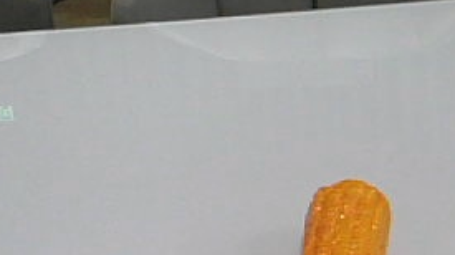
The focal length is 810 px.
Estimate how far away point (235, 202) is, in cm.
52.3
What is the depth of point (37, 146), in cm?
62.9
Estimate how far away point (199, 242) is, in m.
0.485
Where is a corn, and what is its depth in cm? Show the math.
Location: (343, 244)
Opposite edges: (303, 239), (388, 250)
Size in the image = √((388 - 303)² + (250 - 239)²) = 86 px
Physical size ≈ 4.3 cm
Distance from the camera = focal length × physical size / size in the image = 810 × 4.3 / 86 = 40.5 cm
